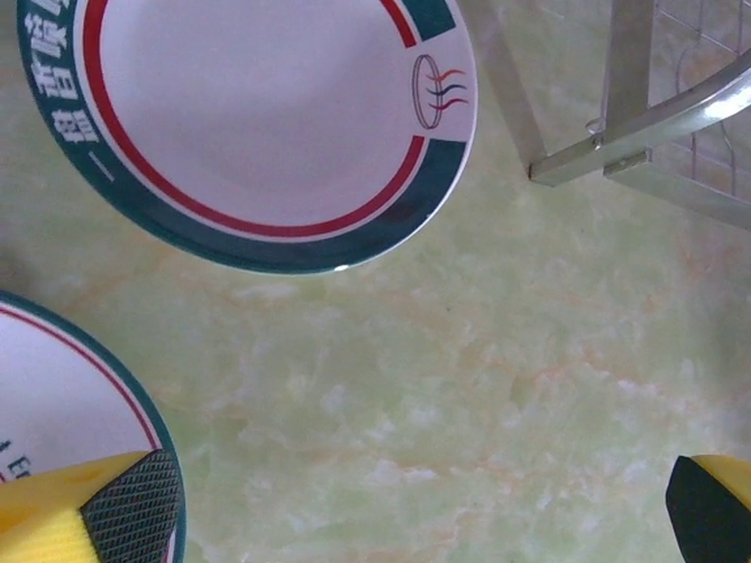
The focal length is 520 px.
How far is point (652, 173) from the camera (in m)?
0.267
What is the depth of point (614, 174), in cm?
27.8
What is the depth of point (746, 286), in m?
0.390
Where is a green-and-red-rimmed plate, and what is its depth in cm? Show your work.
Position in the image: (274, 120)
Edges: (47, 124), (474, 124)
Apparent size = 474 - 47 = 427 px
Physical size ~ 18.8 cm
Distance = focal length * physical size / apparent size = 520 * 18.8 / 427 = 22.9 cm
